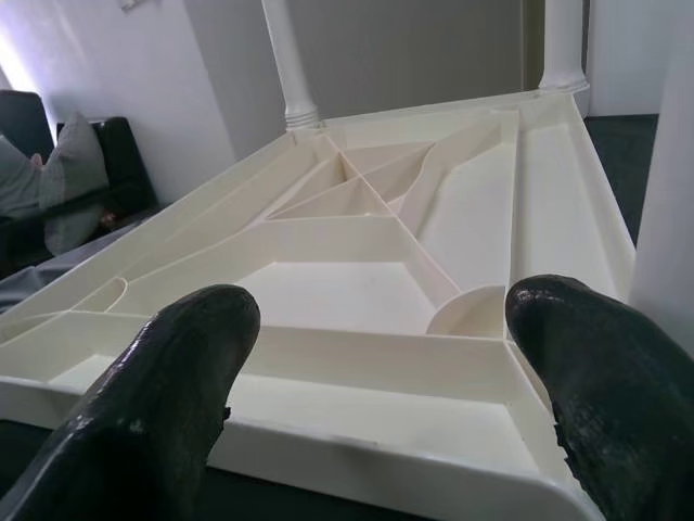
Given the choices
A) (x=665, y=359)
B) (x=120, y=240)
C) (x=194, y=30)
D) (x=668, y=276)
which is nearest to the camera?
(x=665, y=359)

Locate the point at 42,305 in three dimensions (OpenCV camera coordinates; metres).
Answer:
(-0.156, 0.026, 0.223)

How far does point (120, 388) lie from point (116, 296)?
7.92 inches

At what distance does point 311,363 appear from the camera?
0.534 feet

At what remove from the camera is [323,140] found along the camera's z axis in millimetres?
482

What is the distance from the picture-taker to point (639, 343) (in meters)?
0.065

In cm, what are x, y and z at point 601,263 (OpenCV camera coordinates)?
(10.4, 0.3, 17.9)

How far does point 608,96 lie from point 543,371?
18.27 inches

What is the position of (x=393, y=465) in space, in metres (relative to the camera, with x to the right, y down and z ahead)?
(0.011, 0.051, 0.105)

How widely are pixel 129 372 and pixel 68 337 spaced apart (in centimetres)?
18.2

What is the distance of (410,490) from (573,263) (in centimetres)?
12.4

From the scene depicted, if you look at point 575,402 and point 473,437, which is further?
point 473,437

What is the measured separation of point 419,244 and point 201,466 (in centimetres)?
17.3

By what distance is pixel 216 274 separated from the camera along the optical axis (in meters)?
0.263

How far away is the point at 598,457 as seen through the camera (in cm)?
7.0

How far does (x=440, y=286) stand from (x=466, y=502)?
0.354 feet

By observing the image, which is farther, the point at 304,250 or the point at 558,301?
the point at 304,250

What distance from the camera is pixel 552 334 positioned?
0.277ft

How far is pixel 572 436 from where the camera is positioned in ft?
0.254

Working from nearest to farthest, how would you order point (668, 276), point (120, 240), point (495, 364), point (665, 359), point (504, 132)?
point (665, 359), point (668, 276), point (495, 364), point (120, 240), point (504, 132)

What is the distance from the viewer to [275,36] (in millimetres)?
510

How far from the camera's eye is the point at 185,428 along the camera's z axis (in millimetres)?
67
